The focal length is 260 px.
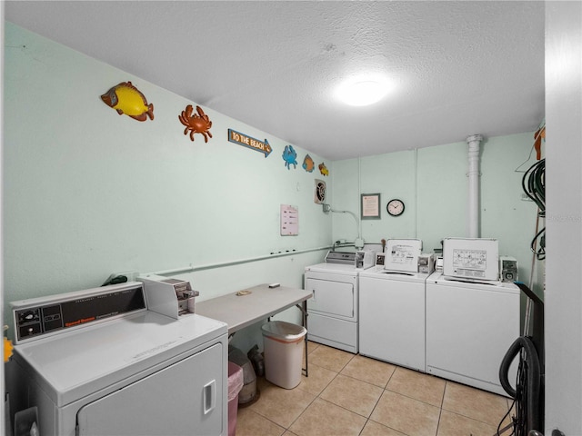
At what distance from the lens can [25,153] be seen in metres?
1.36

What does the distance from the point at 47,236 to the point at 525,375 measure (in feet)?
8.46

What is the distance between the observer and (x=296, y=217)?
3293 millimetres

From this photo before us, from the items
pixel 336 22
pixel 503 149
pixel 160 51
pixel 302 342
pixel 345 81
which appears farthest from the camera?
pixel 503 149

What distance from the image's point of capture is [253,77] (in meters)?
1.82

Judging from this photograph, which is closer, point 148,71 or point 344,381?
point 148,71

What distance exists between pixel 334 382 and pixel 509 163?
116 inches

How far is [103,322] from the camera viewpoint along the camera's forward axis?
144cm

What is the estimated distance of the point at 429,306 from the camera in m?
2.59

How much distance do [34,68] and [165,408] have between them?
183 centimetres

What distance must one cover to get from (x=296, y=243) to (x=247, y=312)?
1519 millimetres

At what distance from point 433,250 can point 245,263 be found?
2.38 meters

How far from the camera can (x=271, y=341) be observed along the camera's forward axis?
2395 millimetres

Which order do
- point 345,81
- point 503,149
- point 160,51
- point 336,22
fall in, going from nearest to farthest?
point 336,22 < point 160,51 < point 345,81 < point 503,149

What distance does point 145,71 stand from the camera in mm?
1743

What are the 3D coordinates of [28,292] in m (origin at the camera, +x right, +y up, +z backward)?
(-1.36, -0.38, -1.36)

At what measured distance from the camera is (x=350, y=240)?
3.96 m

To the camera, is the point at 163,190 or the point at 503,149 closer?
the point at 163,190

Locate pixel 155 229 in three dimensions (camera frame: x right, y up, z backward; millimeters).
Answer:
(-980, -82, -1909)

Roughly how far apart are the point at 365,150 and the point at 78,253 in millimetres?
3205

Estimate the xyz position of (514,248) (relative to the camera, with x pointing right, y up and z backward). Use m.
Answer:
(2.43, -0.33, -2.87)

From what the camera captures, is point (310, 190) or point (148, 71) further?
point (310, 190)

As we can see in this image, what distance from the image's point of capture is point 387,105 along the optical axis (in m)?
2.22
